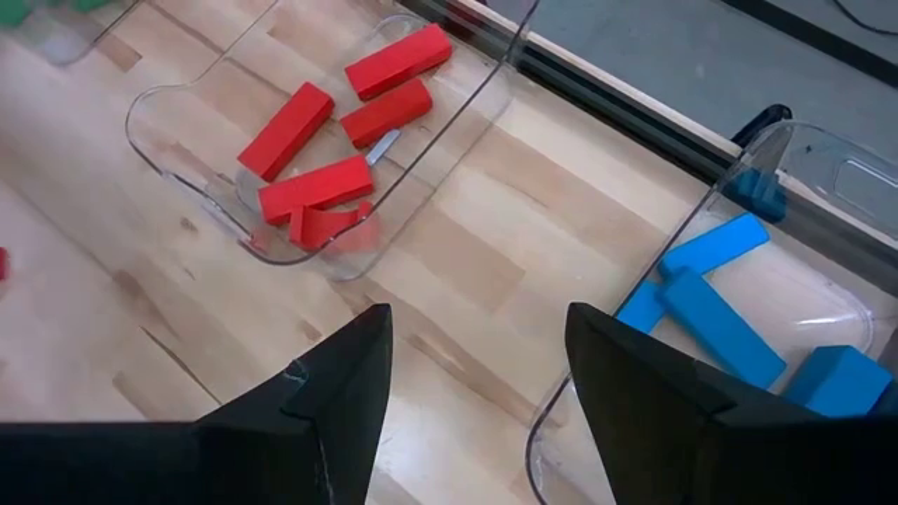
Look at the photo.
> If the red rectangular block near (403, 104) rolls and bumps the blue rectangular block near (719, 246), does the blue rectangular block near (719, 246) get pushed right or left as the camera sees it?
right
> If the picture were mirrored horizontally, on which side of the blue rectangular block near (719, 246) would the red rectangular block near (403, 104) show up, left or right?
right
